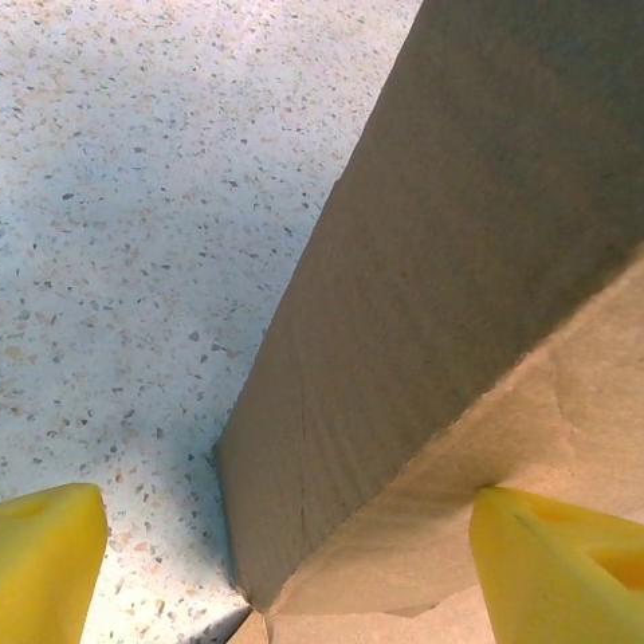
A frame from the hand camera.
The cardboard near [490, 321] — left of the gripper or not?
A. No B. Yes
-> A
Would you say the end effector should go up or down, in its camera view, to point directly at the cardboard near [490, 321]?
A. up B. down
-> A
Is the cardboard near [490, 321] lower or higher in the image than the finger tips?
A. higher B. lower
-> A
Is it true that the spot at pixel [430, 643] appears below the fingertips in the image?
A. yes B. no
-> A
